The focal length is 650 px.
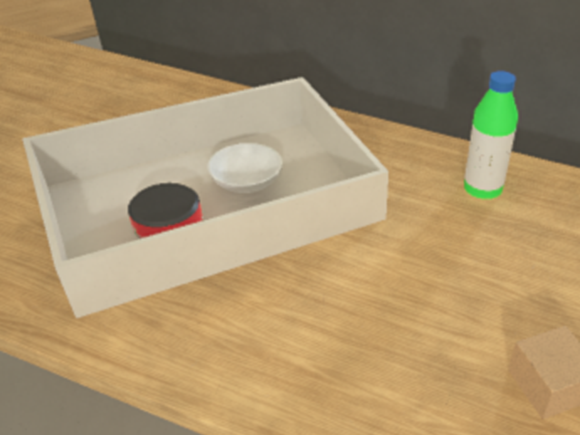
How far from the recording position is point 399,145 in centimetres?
96.2

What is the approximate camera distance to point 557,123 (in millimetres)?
1131

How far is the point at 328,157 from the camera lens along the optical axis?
0.941 meters

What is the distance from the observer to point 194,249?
0.741 meters

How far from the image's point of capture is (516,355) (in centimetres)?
61.4

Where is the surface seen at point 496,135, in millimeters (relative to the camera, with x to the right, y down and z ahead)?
(256, -103, 791)

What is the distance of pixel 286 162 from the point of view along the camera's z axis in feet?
3.072

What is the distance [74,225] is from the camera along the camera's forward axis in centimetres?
85.1

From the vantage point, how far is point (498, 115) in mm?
778

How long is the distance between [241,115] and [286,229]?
0.255 m

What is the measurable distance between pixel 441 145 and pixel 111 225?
472mm

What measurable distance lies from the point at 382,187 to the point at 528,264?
20.1cm

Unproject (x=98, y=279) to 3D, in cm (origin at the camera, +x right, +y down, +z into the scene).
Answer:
(-19.8, 6.6, 71.5)
